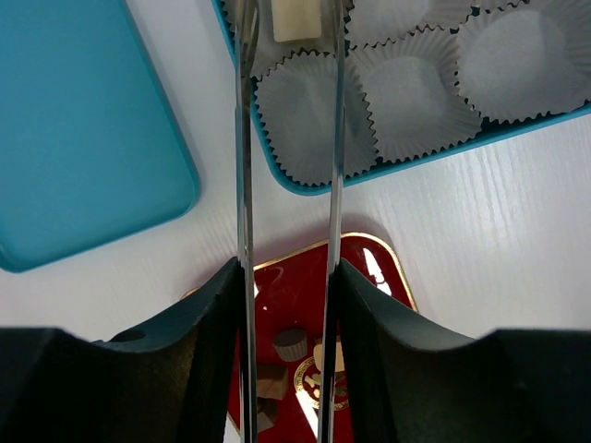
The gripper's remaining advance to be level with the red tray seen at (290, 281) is 2 inches.
